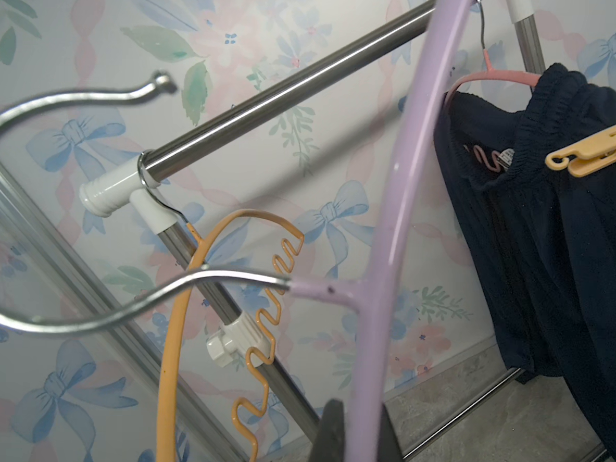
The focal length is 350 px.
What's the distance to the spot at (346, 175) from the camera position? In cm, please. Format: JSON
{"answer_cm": 59.0}

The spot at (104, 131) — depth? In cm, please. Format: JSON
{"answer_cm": 57.2}

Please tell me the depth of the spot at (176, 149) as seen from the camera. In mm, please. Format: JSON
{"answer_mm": 301}

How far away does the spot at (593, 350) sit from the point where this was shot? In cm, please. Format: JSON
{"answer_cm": 35.9}

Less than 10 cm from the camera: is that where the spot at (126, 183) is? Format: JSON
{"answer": false}

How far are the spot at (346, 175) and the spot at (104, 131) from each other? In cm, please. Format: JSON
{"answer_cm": 36.7}

